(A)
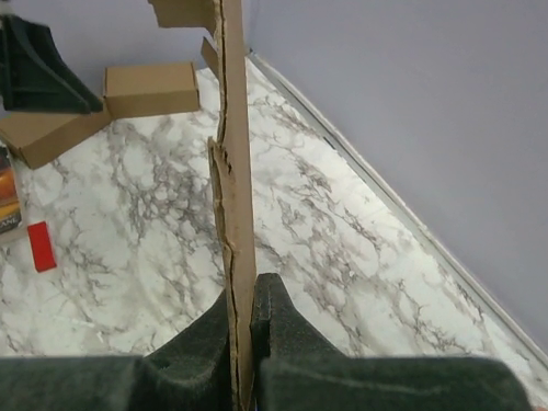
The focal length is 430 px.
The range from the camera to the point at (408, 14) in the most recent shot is 644 millimeters.
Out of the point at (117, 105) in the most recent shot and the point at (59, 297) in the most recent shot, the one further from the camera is the point at (117, 105) in the most recent shot.
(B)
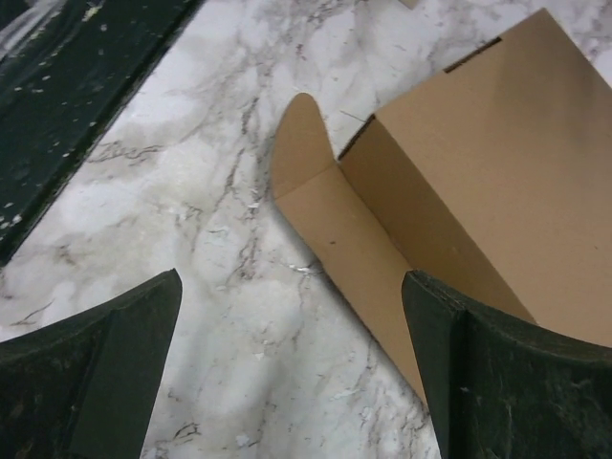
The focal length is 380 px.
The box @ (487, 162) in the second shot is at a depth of 215 millimeters.
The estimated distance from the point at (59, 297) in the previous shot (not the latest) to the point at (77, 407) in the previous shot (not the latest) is 694 millimeters.
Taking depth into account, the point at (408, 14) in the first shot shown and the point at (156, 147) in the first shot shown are 498 millimeters apart.
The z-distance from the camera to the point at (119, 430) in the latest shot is 100 millimeters.
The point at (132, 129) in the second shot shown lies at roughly 230 millimeters from the camera.
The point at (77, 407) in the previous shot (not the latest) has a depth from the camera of 31 millimeters.
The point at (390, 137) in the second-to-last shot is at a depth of 776 millimeters.
